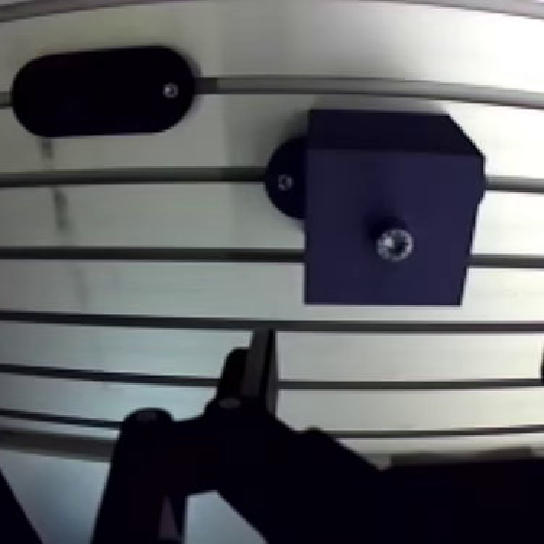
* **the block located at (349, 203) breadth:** 76 mm
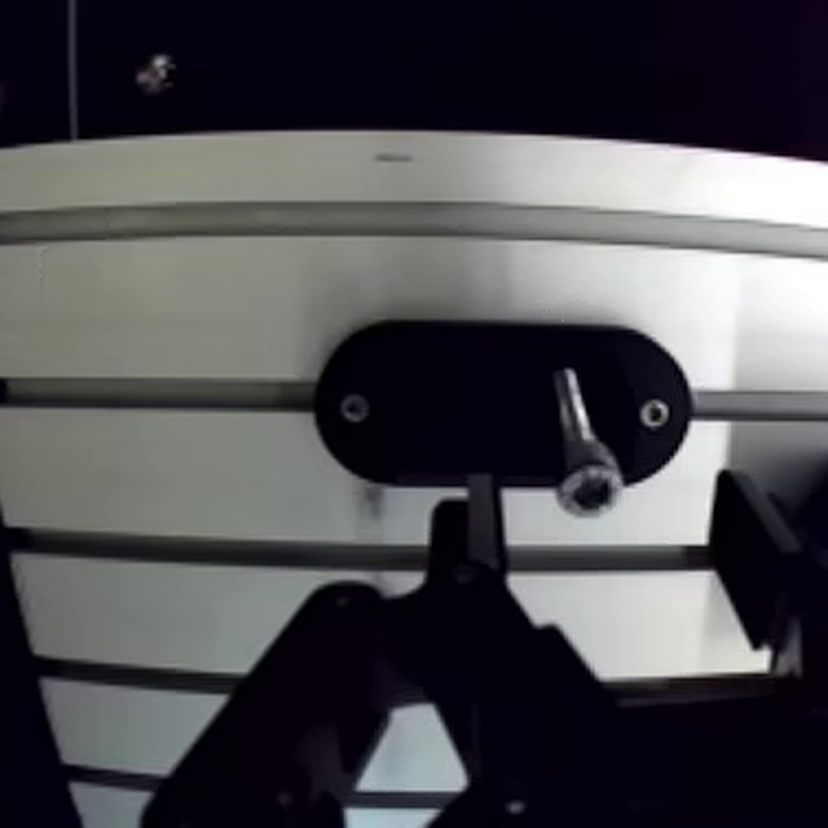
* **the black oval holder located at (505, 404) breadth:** 43 mm
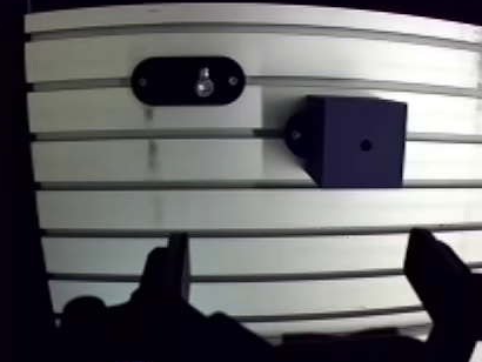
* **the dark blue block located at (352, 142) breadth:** 75 mm
